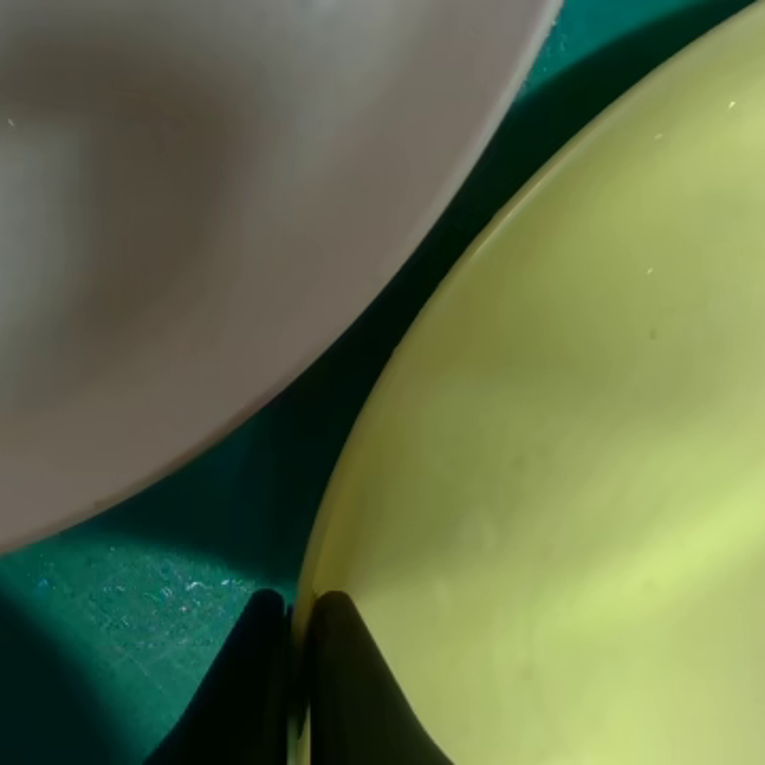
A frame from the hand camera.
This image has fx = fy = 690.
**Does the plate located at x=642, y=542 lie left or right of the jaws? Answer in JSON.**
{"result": "right"}

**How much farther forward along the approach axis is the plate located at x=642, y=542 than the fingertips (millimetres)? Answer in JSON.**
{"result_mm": 15}

